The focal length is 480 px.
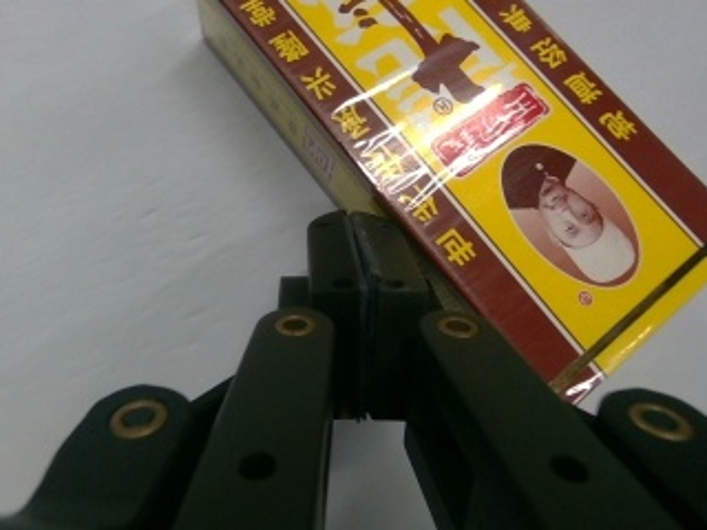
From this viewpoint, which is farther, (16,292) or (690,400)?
(690,400)

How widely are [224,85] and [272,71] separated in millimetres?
27

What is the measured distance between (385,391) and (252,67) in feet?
0.246

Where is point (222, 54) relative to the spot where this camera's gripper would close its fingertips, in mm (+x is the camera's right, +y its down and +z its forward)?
(-34, -59, 3)

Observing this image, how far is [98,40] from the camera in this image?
11.6 cm

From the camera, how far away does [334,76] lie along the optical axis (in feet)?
0.316

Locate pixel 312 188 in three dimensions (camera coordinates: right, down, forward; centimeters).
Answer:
(-1.0, -1.8, 11.4)

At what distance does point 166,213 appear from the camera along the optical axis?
0.106 meters

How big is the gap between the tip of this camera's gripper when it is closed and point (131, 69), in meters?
0.079

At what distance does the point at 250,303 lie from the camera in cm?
10.4

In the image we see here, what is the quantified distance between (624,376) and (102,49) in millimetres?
149

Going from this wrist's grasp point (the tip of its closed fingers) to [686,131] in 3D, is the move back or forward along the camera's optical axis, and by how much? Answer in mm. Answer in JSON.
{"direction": "forward", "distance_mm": 25}

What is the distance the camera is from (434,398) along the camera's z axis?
67 millimetres

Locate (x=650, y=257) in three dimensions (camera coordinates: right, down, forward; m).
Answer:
(0.057, -0.002, 0.097)

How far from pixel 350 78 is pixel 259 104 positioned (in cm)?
2.9

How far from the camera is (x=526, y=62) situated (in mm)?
105

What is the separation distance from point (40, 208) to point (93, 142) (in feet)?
0.065

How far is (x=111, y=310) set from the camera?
98 mm

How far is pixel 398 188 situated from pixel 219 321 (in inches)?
1.85

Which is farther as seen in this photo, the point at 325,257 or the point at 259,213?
the point at 259,213

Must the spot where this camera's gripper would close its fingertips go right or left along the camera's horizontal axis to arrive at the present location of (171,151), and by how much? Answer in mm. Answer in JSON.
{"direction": "left", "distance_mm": 45}

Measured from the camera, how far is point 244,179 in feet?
0.366

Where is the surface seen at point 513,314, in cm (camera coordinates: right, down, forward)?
(2.9, 0.9, 8.9)

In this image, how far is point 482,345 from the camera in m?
0.067
